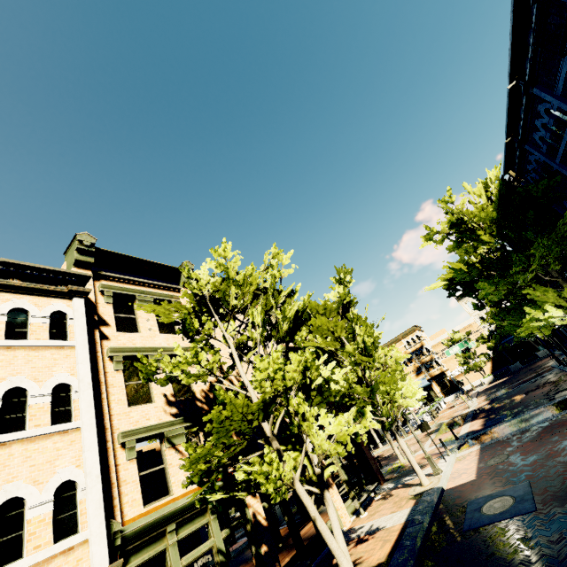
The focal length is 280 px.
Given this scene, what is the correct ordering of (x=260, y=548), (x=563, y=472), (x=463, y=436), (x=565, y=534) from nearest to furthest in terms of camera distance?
(x=565, y=534) < (x=563, y=472) < (x=260, y=548) < (x=463, y=436)

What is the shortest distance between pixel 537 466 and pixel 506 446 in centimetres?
380

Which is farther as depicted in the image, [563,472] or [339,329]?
[339,329]

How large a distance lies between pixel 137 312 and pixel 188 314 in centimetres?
417

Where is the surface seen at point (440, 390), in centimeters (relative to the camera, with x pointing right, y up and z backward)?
(2598, -1764, -4684)

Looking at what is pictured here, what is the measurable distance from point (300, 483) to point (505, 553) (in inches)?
193

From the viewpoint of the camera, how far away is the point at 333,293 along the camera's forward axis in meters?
17.8

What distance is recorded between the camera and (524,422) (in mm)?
15102

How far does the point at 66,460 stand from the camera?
7.09 metres

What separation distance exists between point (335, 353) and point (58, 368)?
11.9 m

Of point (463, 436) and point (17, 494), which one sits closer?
point (17, 494)

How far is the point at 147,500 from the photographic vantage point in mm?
15117

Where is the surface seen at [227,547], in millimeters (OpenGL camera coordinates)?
(-3656, -17127, -18422)

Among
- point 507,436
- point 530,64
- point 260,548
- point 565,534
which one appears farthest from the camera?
point 507,436

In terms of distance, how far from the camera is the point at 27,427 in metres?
7.07

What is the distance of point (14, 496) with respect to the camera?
611cm

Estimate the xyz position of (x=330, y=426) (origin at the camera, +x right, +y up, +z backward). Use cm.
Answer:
(129, -396, -785)

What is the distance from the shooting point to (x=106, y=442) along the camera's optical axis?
842 centimetres

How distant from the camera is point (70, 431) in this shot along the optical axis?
751cm

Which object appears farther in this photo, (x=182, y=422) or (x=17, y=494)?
(x=182, y=422)

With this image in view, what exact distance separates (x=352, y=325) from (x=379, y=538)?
908cm

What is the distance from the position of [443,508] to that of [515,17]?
17108 mm

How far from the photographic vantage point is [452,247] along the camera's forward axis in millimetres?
13820
